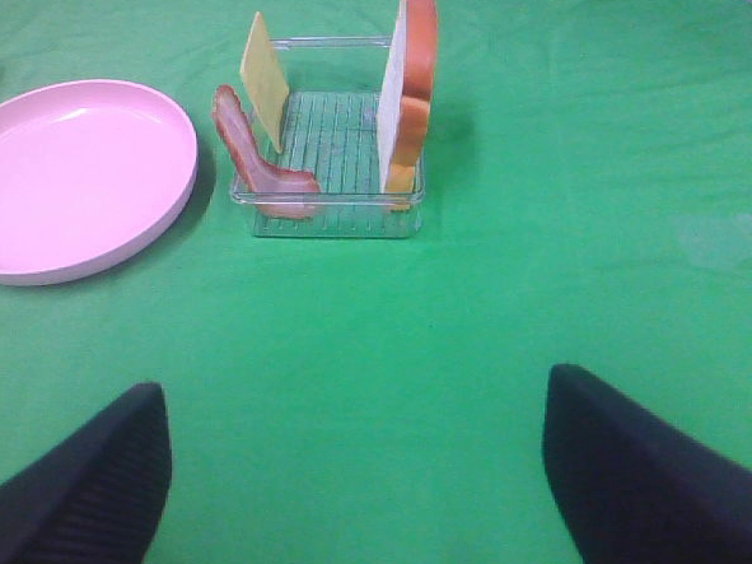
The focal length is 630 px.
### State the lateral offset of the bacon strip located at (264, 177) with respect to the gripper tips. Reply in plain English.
The lateral offset of the bacon strip located at (264, 177) from the gripper fingertips is 2.2 in to the left.

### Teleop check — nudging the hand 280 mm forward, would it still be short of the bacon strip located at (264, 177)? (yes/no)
Yes.

